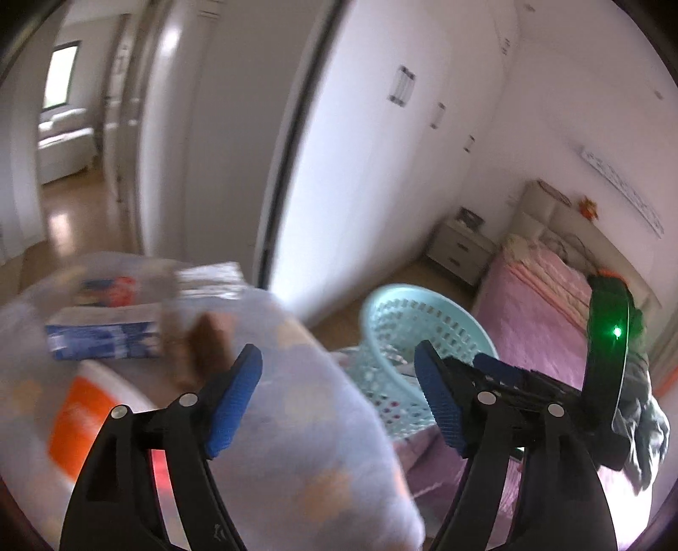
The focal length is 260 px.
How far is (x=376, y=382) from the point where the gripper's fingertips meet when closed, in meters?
0.264

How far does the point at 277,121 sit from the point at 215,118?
0.315m

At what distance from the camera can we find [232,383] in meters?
0.084

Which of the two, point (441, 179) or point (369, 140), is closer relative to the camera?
point (369, 140)

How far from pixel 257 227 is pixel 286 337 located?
0.412 meters

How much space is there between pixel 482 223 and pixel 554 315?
3.999ft

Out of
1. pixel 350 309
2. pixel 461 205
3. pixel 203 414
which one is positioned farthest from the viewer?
pixel 461 205

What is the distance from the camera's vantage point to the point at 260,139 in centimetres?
52.4

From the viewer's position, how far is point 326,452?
0.203 metres

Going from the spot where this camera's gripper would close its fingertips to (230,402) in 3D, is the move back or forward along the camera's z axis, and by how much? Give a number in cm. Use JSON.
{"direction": "back", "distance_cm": 5.1}

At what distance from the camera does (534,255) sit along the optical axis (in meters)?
1.353

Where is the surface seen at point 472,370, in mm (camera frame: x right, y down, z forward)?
(101, 68, 170)

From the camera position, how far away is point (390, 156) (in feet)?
2.736

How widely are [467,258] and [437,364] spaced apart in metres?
2.137

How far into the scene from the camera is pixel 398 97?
24.85 inches

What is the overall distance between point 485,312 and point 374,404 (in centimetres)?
89.0

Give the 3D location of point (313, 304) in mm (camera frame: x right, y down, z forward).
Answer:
(-107, 102, 1078)

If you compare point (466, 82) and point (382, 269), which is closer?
point (466, 82)

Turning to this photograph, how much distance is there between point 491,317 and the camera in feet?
3.058

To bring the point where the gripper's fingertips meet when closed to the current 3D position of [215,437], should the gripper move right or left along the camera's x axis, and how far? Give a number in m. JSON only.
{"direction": "left", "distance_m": 0.038}

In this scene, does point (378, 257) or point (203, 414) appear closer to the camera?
point (203, 414)

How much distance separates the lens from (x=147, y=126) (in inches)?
23.41

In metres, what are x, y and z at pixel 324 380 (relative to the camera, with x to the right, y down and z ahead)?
(-0.015, 0.107, 0.265)

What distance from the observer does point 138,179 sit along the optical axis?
0.695m

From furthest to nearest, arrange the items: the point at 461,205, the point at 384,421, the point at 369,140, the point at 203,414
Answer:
the point at 461,205 → the point at 369,140 → the point at 384,421 → the point at 203,414

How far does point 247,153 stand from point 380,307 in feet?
1.588

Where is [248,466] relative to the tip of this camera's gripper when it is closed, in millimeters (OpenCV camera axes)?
(-77, 123, 40)
